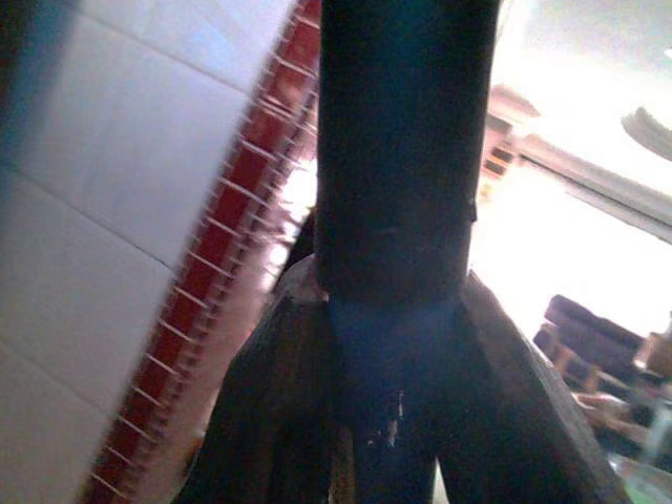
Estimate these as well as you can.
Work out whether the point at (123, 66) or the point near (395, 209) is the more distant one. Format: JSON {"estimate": "point at (123, 66)"}
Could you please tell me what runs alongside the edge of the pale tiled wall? A band of small red tiles runs next to the pale tiles.
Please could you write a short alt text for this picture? A close, tilted view of a dark shaft between gripper fingers, with tiled surfaces and bright light behind.
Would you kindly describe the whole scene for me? The photo is a tilted, rather blurry view of an indoor space, with a dark gripper and a dark, bluish shaft in the middle. Large pale tiles with a reddish tiled border are on the left. The right side is very bright, with some indistinct items towards the lower corner.
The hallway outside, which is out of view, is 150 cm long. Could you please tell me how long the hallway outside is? 150 cm
